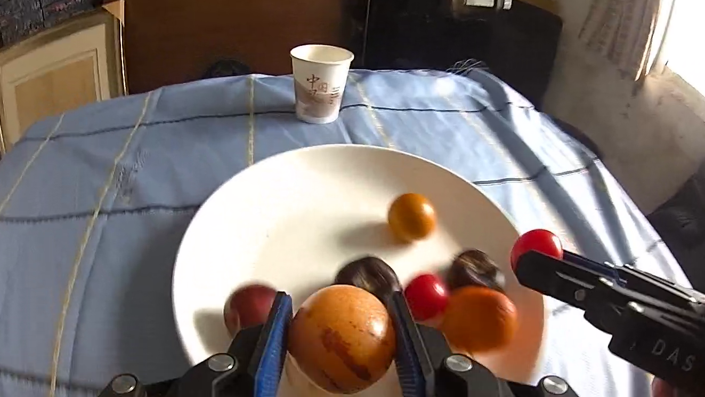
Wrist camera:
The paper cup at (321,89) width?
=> about 6.1 centimetres
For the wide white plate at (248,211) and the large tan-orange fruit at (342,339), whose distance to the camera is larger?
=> the wide white plate
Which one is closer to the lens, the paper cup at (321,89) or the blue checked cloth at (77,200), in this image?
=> the blue checked cloth
